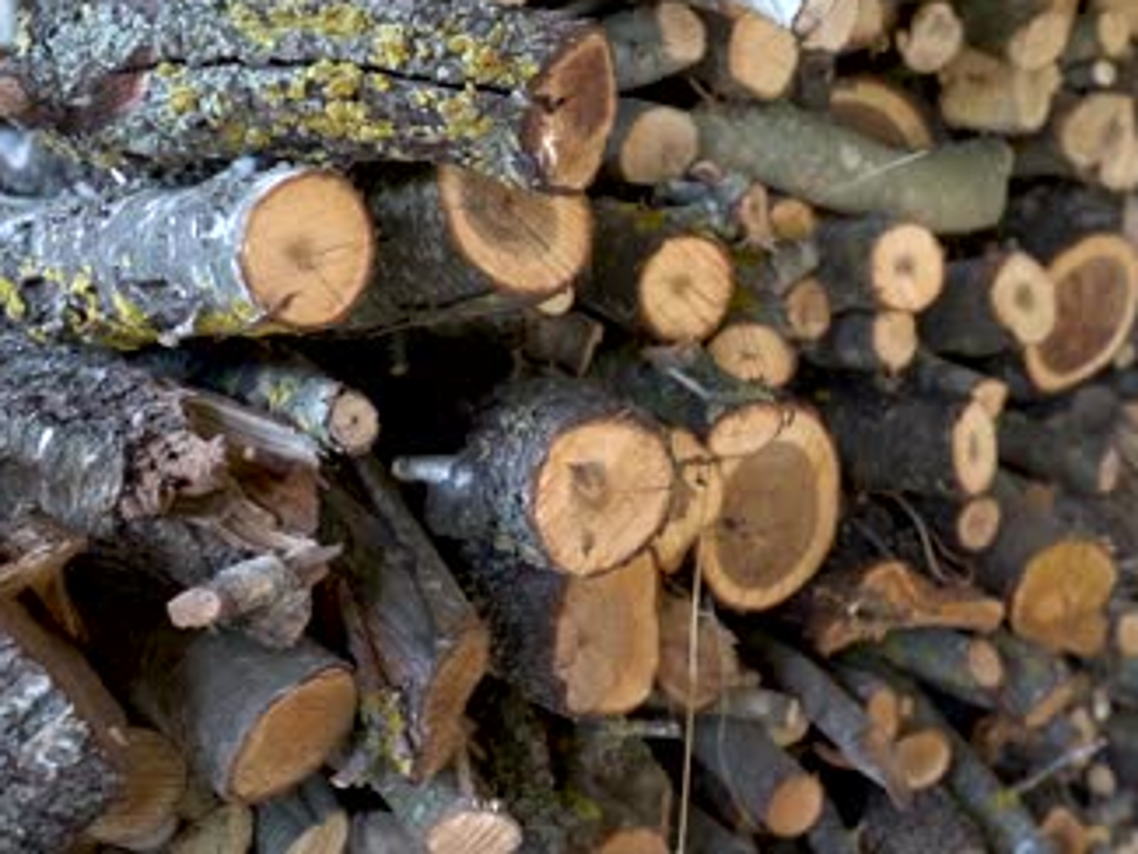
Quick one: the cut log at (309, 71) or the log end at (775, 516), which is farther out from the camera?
The log end
